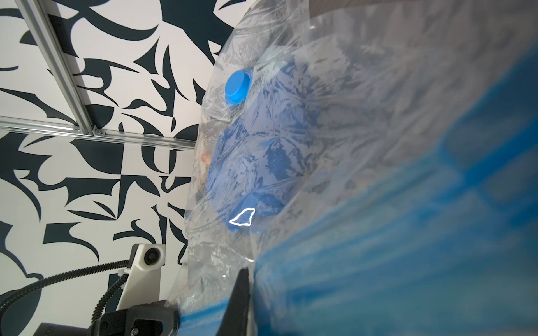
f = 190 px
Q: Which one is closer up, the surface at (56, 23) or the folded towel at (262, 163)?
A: The folded towel at (262, 163)
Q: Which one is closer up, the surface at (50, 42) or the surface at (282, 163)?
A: The surface at (282, 163)
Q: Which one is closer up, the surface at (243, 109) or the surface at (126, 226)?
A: The surface at (243, 109)
